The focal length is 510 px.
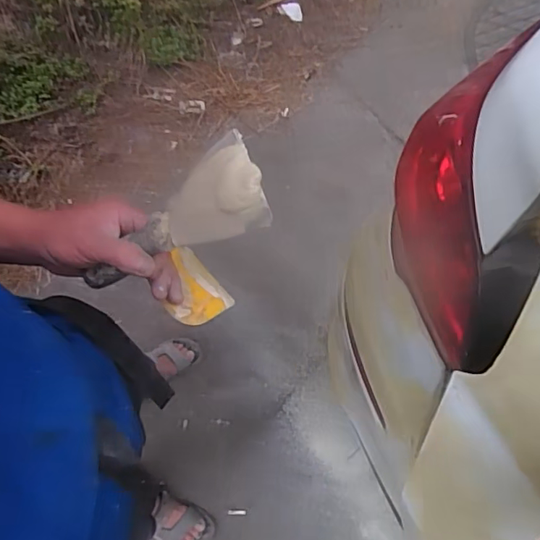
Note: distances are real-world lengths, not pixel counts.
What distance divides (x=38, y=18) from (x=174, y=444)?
1406 millimetres

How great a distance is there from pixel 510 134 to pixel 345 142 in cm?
119.2

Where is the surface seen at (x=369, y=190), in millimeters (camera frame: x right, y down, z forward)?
(304, -244, 1563)

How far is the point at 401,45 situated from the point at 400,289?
1.47 metres

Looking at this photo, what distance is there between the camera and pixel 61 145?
1644mm

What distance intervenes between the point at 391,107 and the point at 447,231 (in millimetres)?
1261

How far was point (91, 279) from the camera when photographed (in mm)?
460

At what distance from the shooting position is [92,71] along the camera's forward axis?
1659 mm

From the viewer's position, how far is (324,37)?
1822 mm

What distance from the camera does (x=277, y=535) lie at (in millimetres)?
1263

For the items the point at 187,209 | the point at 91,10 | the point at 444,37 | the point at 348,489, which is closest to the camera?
the point at 187,209

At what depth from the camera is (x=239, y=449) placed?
132.8 centimetres

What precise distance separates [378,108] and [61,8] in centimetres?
108.1

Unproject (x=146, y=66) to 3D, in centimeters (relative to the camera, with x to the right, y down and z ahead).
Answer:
(-41.8, -68.7, 173.1)

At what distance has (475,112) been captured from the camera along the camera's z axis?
54.5 centimetres

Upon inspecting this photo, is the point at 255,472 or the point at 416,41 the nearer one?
the point at 255,472

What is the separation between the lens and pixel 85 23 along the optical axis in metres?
1.71

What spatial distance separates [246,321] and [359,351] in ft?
2.23

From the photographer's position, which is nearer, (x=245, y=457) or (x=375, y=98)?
(x=245, y=457)

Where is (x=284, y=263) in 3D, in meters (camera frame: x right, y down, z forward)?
(0.042, -0.019, 1.439)

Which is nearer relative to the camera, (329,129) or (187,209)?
(187,209)

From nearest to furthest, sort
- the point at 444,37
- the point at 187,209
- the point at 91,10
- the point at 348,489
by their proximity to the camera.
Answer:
1. the point at 187,209
2. the point at 348,489
3. the point at 91,10
4. the point at 444,37

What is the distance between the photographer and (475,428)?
42.0 centimetres
